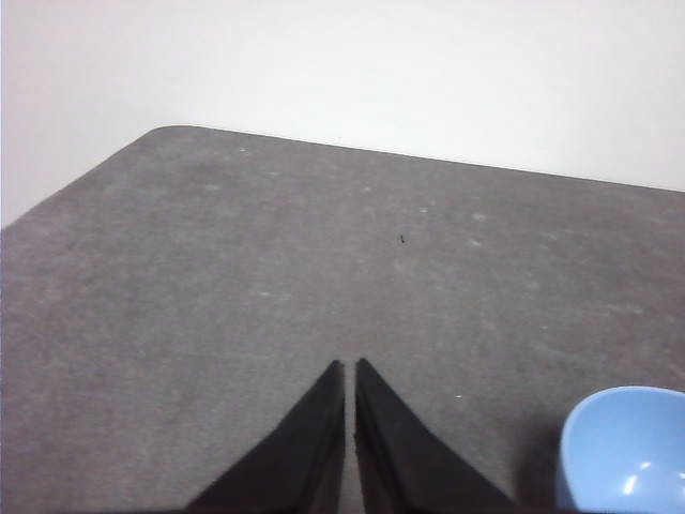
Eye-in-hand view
the blue bowl at <622, 455> distance from fingertips ... 21 cm
